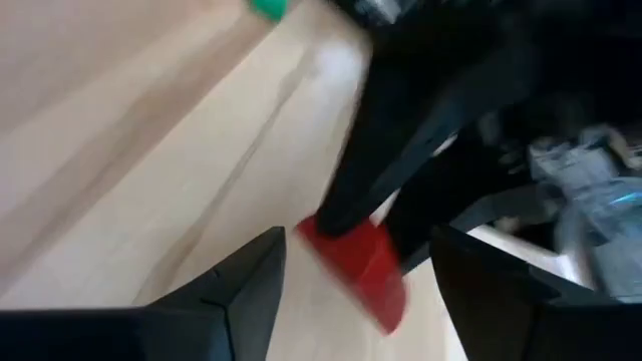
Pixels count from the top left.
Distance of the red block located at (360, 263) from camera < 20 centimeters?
Yes
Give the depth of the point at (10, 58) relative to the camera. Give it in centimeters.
About 15.4 centimeters.
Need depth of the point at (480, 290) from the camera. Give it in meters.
0.074 meters.
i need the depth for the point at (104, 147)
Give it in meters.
I'd estimate 0.161 meters.
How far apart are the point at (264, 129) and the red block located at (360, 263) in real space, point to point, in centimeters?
approx 15.9 centimeters
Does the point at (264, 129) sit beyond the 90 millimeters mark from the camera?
Yes
